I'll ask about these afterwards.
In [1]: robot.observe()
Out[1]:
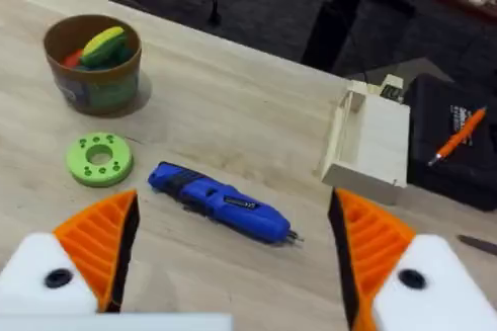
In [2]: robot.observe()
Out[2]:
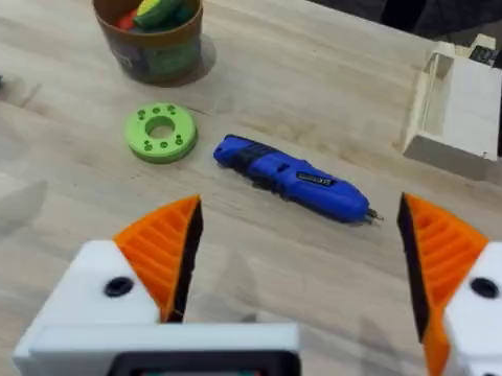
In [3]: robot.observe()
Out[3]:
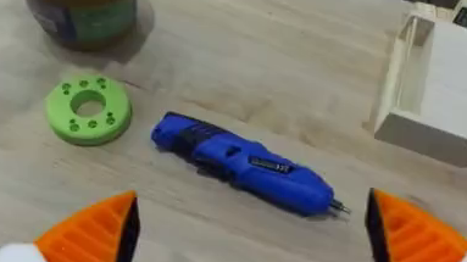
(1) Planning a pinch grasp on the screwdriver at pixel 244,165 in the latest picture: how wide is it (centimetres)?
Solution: That'd be about 5.2 centimetres.
